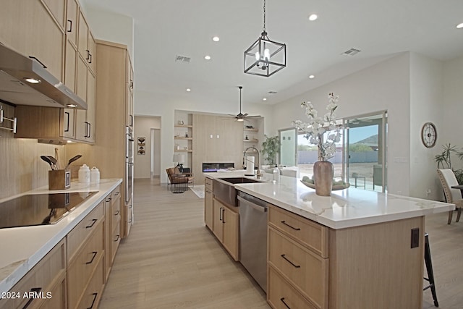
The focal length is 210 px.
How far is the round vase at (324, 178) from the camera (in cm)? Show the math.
Edge pixels: (323, 160), (323, 196)
Real size ≈ 28.8 cm
Size in the image = 196 − 160 = 36 px
Depth = focal length × real size ÷ size in the image = 210 × 28.8 ÷ 36 = 168.0 cm
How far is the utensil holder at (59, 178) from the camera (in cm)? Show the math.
Edge pixels: (48, 179), (70, 179)
Real size ≈ 21.8 cm
Size in the image = 70 − 48 = 22 px
Depth = focal length × real size ÷ size in the image = 210 × 21.8 ÷ 22 = 208.1 cm
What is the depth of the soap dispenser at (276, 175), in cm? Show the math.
Edge pixels: (276, 165), (276, 182)
Real size ≈ 23.2 cm
Size in the image = 182 − 165 = 17 px
Depth = focal length × real size ÷ size in the image = 210 × 23.2 ÷ 17 = 286.6 cm
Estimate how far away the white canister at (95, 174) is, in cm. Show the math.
Edge pixels: (95, 166), (95, 183)
Real size ≈ 20.2 cm
Size in the image = 183 − 166 = 17 px
Depth = focal length × real size ÷ size in the image = 210 × 20.2 ÷ 17 = 249.5 cm
